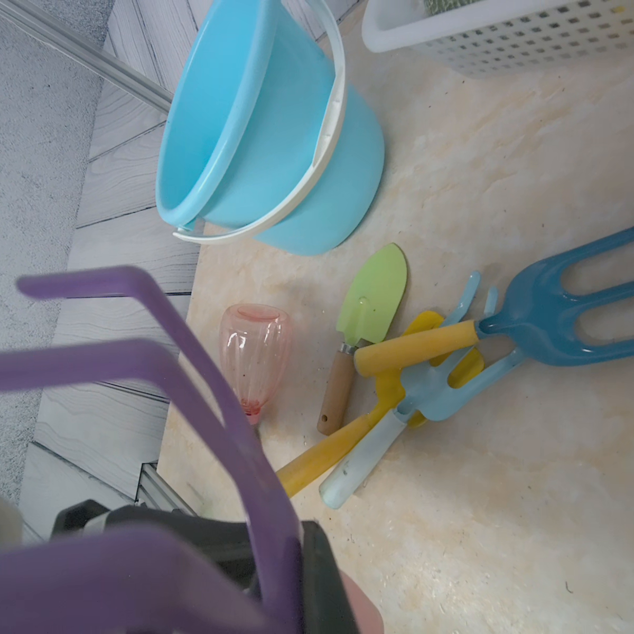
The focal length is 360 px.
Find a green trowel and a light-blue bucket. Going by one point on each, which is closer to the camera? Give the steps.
Green trowel: at (364, 318), depth ≈ 33.7 cm
Light-blue bucket: at (255, 111), depth ≈ 24.1 cm
Comparison: 24.1 < 33.7
Closer to the camera: light-blue bucket
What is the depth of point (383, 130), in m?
0.38
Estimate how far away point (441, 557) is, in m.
0.26
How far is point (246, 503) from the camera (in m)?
0.10
